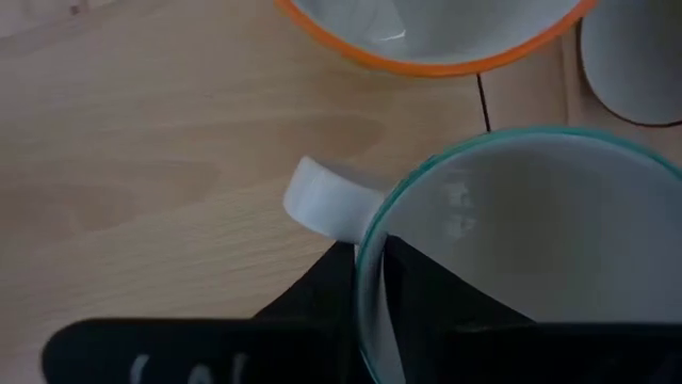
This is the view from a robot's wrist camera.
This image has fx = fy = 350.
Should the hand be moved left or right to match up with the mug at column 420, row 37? right
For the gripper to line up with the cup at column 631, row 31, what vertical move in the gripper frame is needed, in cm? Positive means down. -7.5
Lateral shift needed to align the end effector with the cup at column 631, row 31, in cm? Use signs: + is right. 14.2
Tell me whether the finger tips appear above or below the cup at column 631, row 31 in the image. below
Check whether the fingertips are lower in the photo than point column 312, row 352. no
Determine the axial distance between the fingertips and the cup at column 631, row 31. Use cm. 10.4
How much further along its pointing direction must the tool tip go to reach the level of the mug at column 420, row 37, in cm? 8.5
